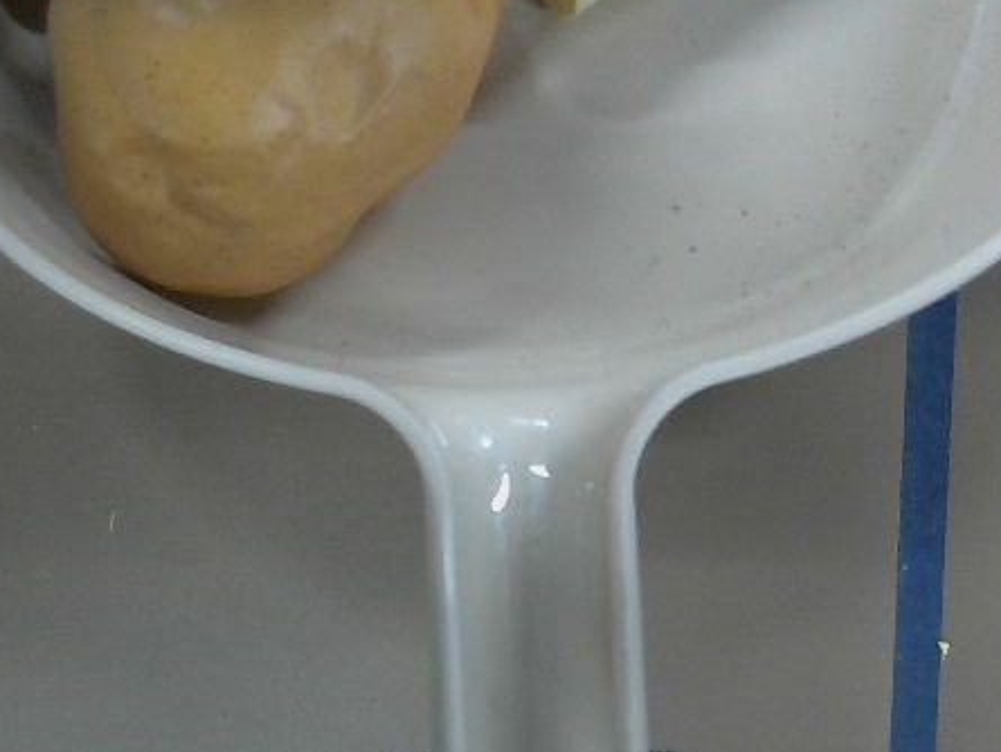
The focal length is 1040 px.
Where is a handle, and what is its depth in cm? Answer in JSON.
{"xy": [543, 748], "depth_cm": 14.4}
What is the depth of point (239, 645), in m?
0.234
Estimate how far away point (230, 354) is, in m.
0.160
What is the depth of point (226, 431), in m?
0.230
